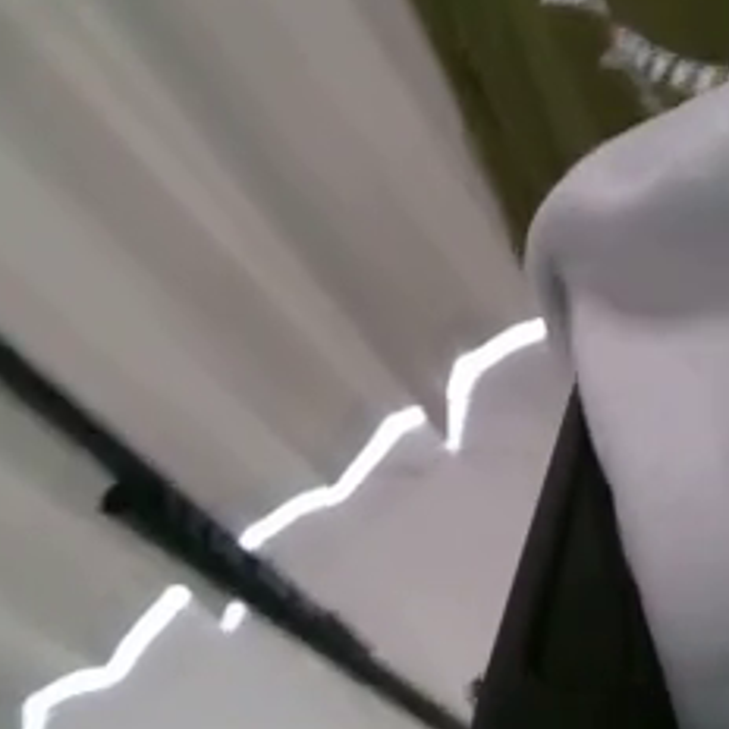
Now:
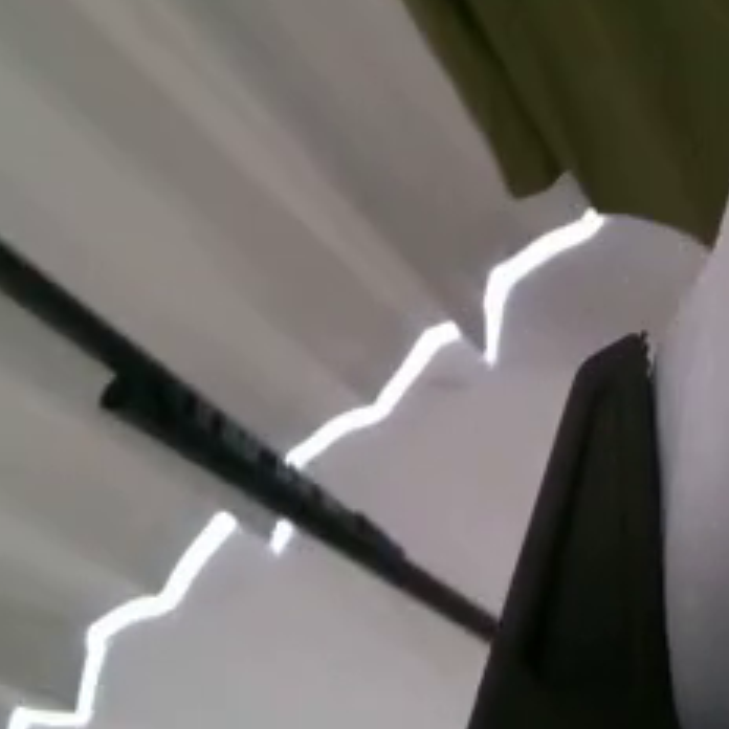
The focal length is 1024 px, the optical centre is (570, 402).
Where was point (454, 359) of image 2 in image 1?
[416, 446]
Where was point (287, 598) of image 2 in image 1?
[236, 678]
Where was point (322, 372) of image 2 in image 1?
[287, 455]
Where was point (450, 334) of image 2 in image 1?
[414, 421]
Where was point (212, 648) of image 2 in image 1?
[156, 726]
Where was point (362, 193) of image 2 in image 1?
[340, 283]
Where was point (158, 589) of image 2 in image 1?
[104, 661]
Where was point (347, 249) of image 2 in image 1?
[320, 336]
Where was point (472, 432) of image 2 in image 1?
[432, 519]
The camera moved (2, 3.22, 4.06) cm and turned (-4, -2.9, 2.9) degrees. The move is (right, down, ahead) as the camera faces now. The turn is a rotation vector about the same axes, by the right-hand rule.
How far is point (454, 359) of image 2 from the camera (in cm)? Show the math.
Same point in image 1: (416, 446)
Lens distortion: small
With the camera's turn undone = (416, 446) rotated by (4, 2.9, -2.9) degrees = (469, 381)
Shift in y = 381 - 359 = 22 px
Pixels from centre = 381 - 402 = -21 px
Depth = (focal length × move down - pixels from centre × move ahead) / shift = (1024 × 3.22 - (-21) × 4.06) / 22 = (3297.28 - (-85.26)) / 22 = 3382.54 / 22 = 153.8 cm
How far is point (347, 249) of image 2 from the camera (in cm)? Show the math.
Same point in image 1: (320, 336)
Lens distortion: small
With the camera's turn undone = (320, 336) rotated by (4, 2.9, -2.9) degrees = (368, 276)
Shift in y = 276 - 249 = 27 px
Pixels from centre = 276 - 402 = -126 px
Depth = (focal length × move down - pixels from centre × move ahead) / shift = (1024 × 3.22 - (-126) × 4.06) / 27 = (3297.28 - (-511.56)) / 27 = 3808.84 / 27 = 141.1 cm
